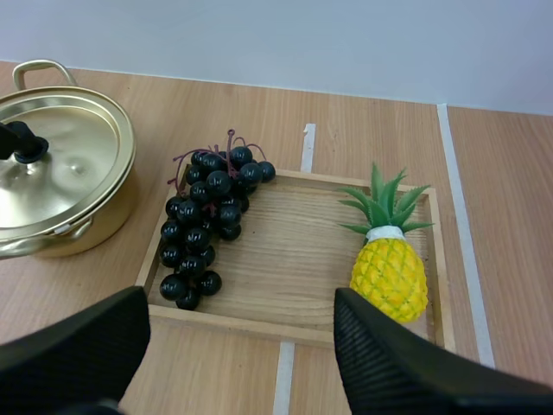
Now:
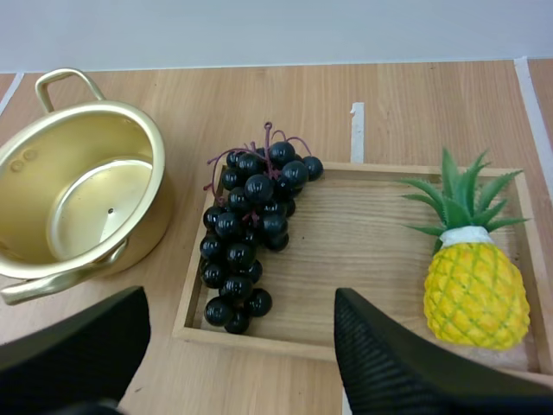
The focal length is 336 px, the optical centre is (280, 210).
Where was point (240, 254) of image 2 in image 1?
[197, 237]
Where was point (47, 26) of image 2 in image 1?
[26, 19]
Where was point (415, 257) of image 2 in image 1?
[347, 254]
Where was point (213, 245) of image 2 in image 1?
[173, 229]
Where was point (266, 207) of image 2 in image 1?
[223, 201]
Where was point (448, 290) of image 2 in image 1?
[368, 274]
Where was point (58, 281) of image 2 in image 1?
[24, 245]
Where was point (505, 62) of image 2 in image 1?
[430, 106]
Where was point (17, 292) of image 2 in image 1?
out of view
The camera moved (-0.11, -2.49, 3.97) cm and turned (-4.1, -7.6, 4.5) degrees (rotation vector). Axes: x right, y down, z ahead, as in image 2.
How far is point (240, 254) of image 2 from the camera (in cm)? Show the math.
Match in image 1: (197, 237)
Lens distortion: small
With the camera's turn undone = (197, 237) rotated by (4.1, 7.6, -4.5) degrees = (245, 217)
Parallax in y = 217 - 254 = -37 px
Pixels from centre = 217 - 210 = 7 px
Depth = (focal length * move down - pixels from centre * move ahead) / parallax = (336 * (-2.49) - 7 * 3.97) / (-37) = (-836.64 - 27.79) / (-37) = -864.43 / (-37) = 23.4 cm
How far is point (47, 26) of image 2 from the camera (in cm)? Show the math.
Match in image 1: (26, 19)
Lens distortion: small
With the camera's turn undone = (26, 19) rotated by (4.1, 7.6, -4.5) degrees = (68, 23)
Parallax in x = 68 - 47 = 21 px
Pixels from centre = 68 - 280 = -212 px
Depth = (focal length * move right - pixels from centre * move ahead) / parallax = (336 * (-0.11) - (-212) * 3.97) / 21 = (-36.96 - (-841.64)) / 21 = 804.68 / 21 = 38.3 cm
